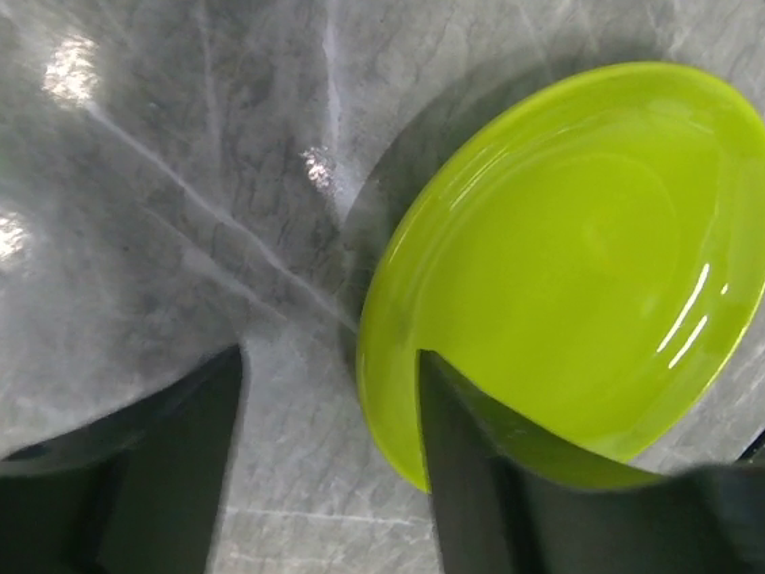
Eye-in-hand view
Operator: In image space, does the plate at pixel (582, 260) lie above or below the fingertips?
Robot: above
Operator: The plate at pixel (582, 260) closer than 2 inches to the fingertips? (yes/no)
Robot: no
